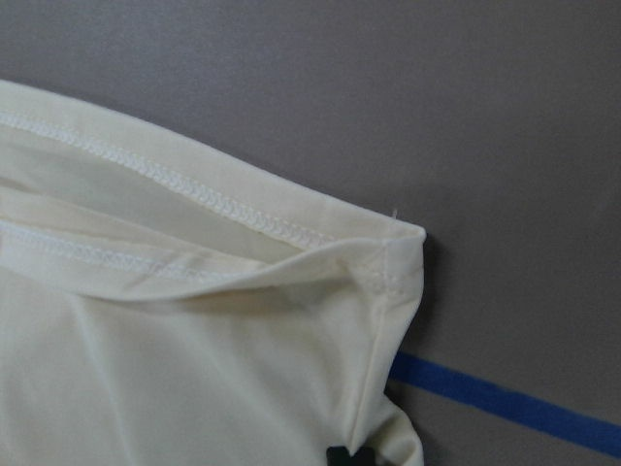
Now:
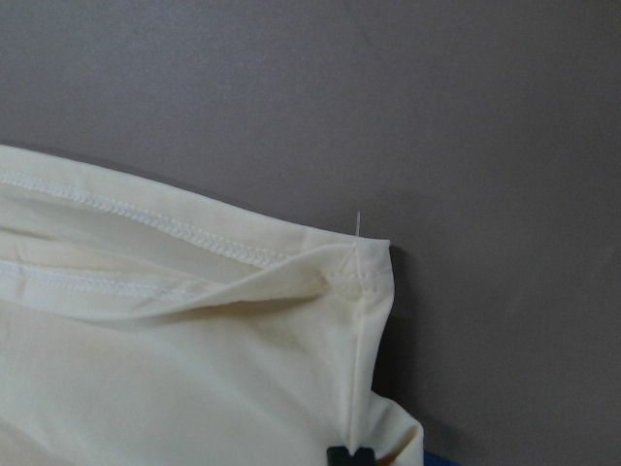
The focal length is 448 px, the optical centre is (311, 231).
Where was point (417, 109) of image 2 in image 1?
out of view
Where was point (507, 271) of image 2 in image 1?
[590, 176]
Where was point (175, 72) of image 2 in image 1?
out of view
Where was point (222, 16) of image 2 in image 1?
out of view
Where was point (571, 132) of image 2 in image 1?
out of view
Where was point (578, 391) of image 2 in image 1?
out of view
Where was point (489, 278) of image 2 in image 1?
[567, 185]
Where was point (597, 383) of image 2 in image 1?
out of view
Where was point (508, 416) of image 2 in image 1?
[591, 350]
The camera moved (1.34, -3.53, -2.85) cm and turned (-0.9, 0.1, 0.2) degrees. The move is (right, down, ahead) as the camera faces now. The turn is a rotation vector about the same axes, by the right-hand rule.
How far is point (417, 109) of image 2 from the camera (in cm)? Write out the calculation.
Same point in image 1: out of view, so can't triangulate
Depth by eye ≈ 17.6 cm
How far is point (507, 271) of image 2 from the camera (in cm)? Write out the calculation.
Same point in image 1: (590, 176)
Lens distortion: small
Corrected for the turn = (590, 176) rotated by (0.9, -0.1, -0.2) degrees = (589, 168)
Disparity in y = 168 - 271 = -103 px
Pixels from centre = 168 - 231 = -63 px
Depth = (focal length · move down - pixels from centre · move ahead) / disparity = (448 · (-3.53) - (-63) · (-2.85)) / (-103) = (-1581.44 - 179.55) / (-103) = -1760.99 / (-103) = 17.1 cm
